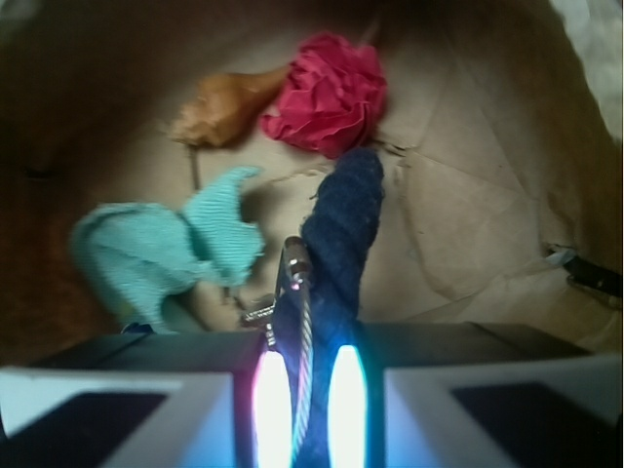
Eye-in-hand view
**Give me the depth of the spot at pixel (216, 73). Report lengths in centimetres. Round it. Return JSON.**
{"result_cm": 16}

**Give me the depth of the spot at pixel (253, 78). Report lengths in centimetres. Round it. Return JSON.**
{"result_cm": 16}

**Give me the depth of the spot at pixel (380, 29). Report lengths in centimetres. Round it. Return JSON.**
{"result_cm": 16}

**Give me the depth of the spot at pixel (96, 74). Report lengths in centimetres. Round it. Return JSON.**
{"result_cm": 16}

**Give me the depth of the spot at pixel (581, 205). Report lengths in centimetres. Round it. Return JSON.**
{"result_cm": 13}

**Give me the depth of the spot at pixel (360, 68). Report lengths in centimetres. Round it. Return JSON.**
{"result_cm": 15}

